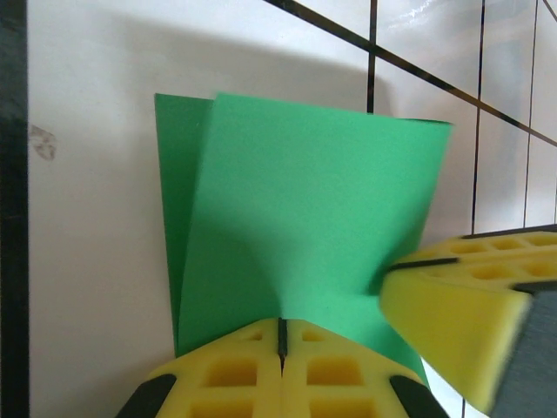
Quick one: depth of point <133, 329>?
roughly 71mm
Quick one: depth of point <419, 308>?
roughly 102mm
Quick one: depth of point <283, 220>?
roughly 93mm
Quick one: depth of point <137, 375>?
roughly 73mm
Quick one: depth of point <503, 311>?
roughly 83mm
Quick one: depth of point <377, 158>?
roughly 104mm
